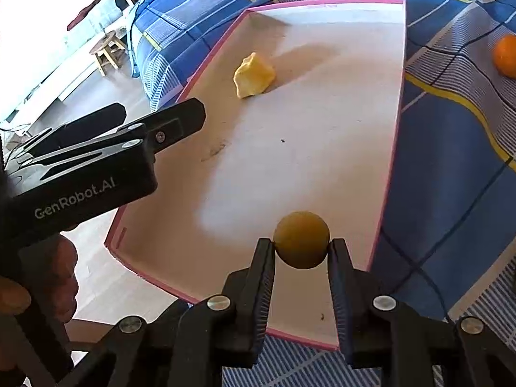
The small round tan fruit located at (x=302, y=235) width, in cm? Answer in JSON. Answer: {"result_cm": 2.1}
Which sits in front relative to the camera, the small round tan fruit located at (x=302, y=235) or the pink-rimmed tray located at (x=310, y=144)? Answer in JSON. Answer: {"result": "small round tan fruit"}
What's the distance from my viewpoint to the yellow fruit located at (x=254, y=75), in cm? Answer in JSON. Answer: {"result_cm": 23.5}
